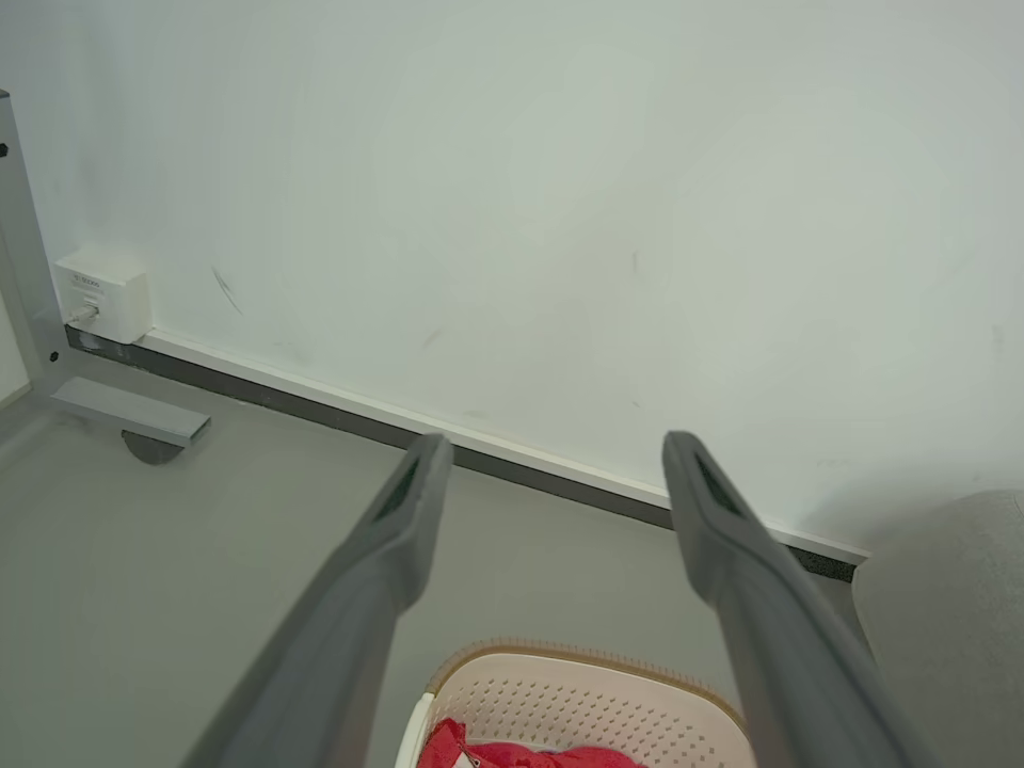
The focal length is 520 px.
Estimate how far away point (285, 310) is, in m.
0.67
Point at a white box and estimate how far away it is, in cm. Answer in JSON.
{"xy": [104, 298], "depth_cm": 62.5}
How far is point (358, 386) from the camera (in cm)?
72.5
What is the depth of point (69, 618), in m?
0.48
